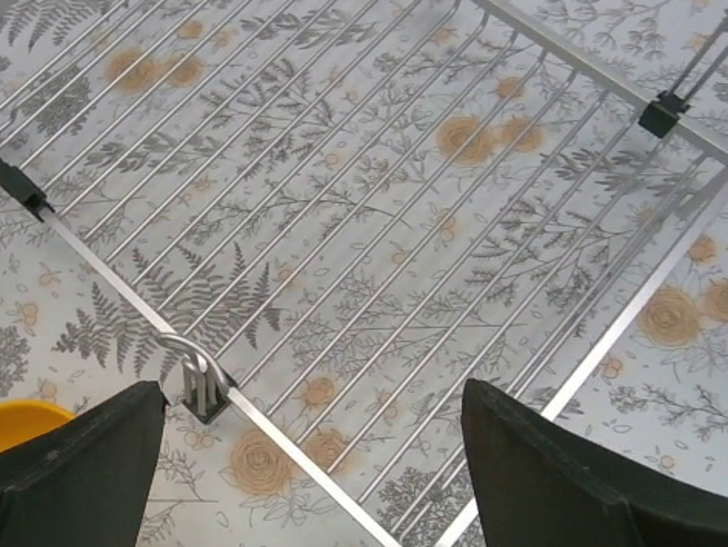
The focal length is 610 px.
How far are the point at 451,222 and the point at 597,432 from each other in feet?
0.542

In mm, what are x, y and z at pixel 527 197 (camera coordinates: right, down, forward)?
(113, -52, 434)

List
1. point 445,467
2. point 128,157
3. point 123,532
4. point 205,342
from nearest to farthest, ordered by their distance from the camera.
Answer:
1. point 123,532
2. point 445,467
3. point 205,342
4. point 128,157

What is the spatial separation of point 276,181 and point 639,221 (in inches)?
9.94

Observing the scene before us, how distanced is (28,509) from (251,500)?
30.9 centimetres

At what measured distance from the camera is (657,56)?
0.473 metres

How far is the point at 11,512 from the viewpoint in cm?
7.2

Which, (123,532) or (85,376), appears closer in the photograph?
(123,532)

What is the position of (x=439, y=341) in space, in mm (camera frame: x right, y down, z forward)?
(49, 45, 398)

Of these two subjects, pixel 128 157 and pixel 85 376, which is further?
pixel 128 157

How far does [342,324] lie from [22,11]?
373 mm

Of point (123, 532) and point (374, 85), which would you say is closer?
point (123, 532)

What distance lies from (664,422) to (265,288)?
269 millimetres

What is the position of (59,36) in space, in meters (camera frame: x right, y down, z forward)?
(-0.245, -0.191, 0.479)

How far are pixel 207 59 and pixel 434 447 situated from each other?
33.5 centimetres

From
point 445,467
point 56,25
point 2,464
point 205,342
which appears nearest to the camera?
point 2,464

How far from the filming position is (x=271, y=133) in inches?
17.72

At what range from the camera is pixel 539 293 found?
41.2cm

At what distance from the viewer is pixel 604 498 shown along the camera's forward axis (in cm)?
7.9

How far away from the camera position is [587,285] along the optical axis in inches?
16.28

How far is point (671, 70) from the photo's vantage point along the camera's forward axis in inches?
18.49

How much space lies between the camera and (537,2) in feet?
1.605

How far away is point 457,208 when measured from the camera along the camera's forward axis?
1.337ft
